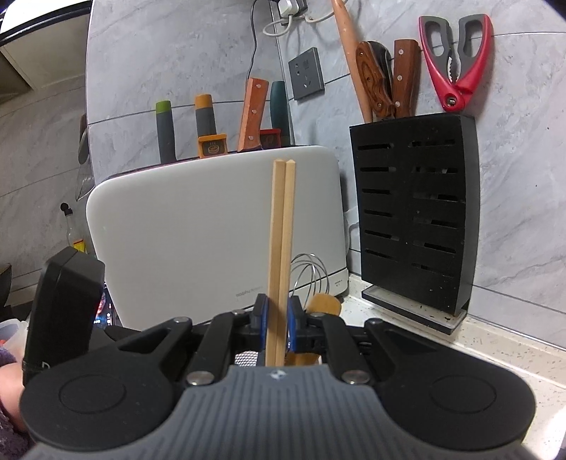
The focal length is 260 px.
**Question:** How far away does the black knife block sit from the point where this was shot? Answer in a sentence. Answer 'can't see it' if you can't see it.
**Answer:** The camera sees the black knife block at a depth of 0.278 m.

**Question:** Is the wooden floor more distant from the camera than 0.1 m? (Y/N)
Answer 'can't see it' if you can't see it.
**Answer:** can't see it

